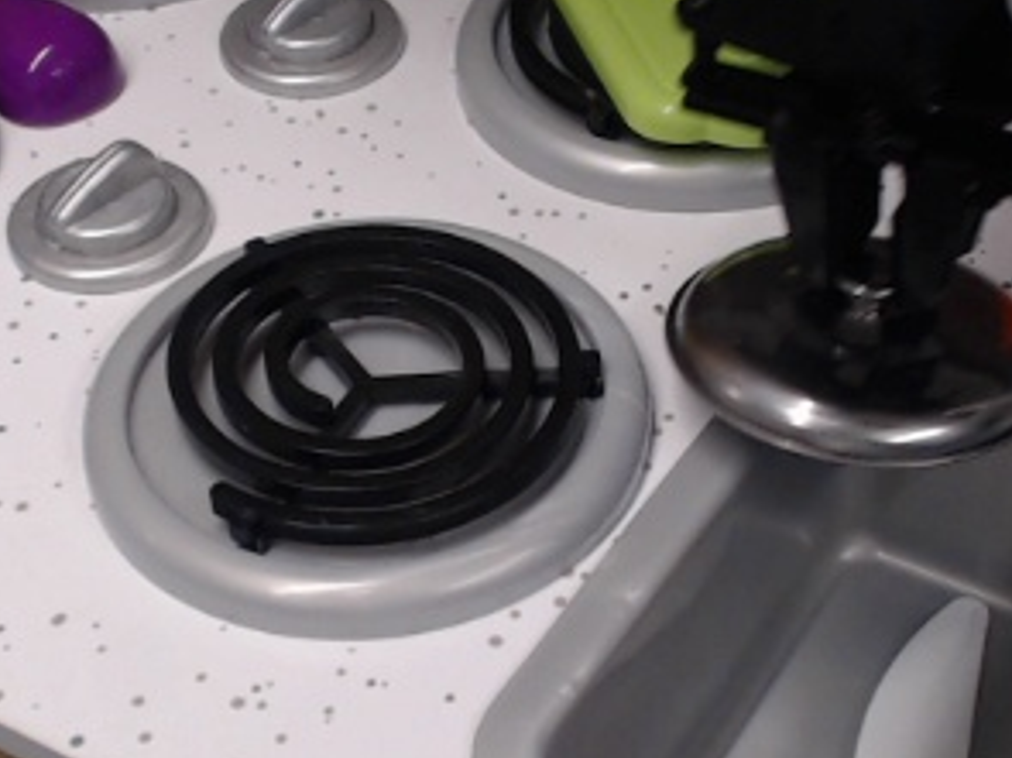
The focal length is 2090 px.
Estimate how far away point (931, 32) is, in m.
0.426
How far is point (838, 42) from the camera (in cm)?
44.0
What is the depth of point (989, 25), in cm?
45.0
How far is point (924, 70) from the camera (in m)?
0.434
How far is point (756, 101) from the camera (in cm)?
47.4
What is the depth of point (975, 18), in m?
0.445
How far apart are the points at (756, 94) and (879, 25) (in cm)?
4.7
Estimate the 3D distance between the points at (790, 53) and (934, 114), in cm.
3.6
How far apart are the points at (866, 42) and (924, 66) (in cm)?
1.3
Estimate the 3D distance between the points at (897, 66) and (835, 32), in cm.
1.5
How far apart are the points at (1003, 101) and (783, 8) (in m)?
0.056
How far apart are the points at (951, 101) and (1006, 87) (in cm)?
1.2
